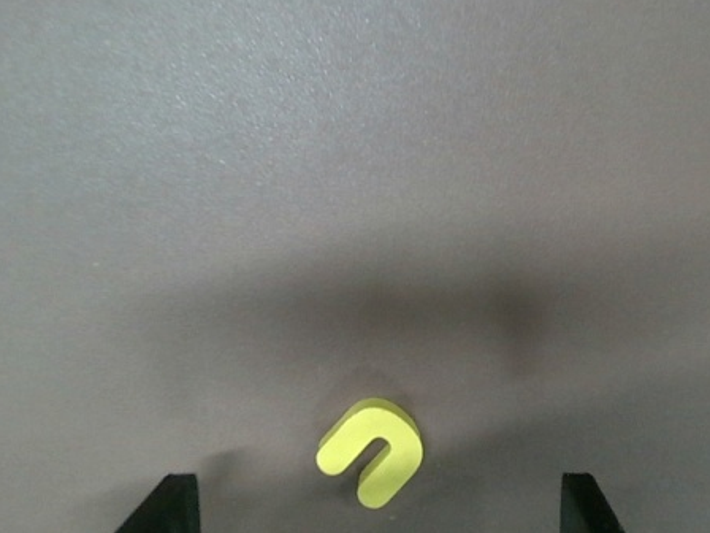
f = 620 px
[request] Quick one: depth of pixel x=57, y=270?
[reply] 164 millimetres.
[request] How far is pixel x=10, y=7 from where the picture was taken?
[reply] 155 millimetres.
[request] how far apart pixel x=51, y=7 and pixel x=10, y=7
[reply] 10 millimetres.
